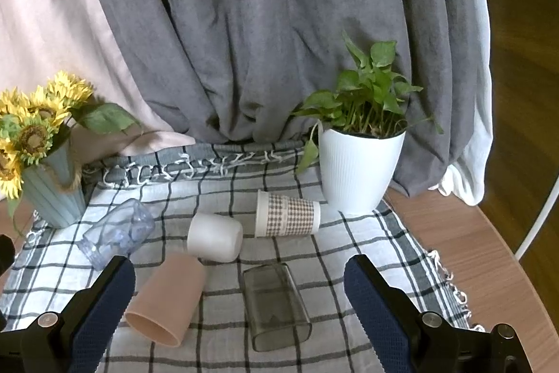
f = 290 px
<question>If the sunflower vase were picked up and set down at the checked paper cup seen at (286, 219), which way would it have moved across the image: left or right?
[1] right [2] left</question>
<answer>[1]</answer>
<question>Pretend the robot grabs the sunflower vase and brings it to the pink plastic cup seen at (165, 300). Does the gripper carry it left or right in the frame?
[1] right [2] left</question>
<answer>[1]</answer>
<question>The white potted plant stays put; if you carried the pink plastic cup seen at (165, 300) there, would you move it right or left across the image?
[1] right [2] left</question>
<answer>[1]</answer>
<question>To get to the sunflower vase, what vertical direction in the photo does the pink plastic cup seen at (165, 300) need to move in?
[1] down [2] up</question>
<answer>[2]</answer>
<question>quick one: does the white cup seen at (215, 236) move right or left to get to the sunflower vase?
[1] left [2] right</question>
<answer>[1]</answer>
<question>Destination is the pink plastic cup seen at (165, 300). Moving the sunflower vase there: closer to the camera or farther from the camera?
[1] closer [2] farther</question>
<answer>[1]</answer>
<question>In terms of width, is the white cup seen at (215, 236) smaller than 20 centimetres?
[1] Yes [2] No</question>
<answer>[1]</answer>
